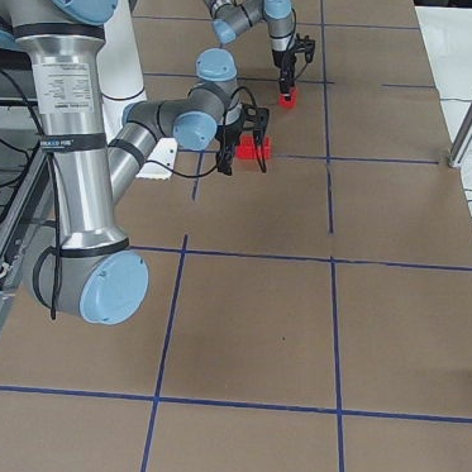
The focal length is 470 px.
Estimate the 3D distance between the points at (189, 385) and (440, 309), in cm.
63.7
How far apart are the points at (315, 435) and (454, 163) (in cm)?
94.0
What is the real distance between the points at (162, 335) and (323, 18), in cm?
157.6
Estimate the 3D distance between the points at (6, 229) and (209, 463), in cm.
173.1
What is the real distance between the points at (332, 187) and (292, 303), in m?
0.42
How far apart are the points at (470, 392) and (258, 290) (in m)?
0.53
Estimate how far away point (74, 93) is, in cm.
62.2
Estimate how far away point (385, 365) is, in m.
1.07
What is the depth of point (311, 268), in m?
1.23
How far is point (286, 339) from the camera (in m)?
1.11
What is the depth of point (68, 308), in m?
0.72
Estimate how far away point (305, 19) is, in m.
1.96
